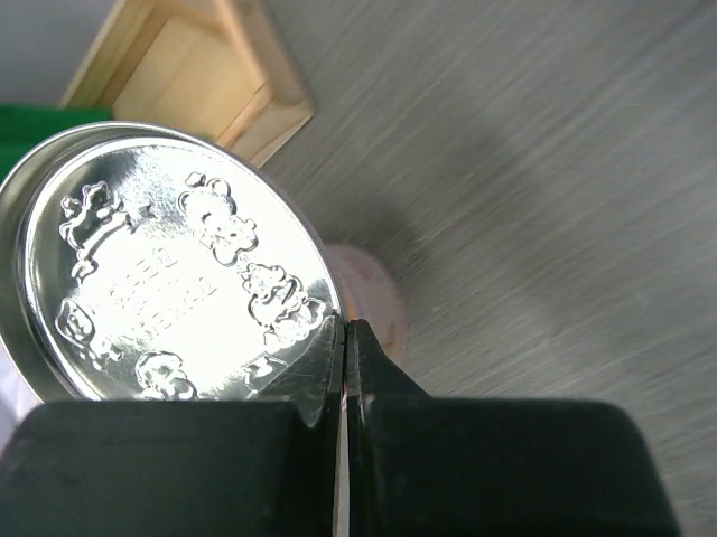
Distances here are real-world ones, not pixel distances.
So how far is pixel (214, 294) from pixel (519, 25)? -> approximately 10.5in
Find the distance between pixel (418, 149) and pixel (632, 25). -> approximately 5.8in
Can you tell how far pixel (478, 335) is from the camera? -> approximately 12.3in
Determine whether pixel (64, 274) is positioned at a distance of less than 4in from the camera. -> no
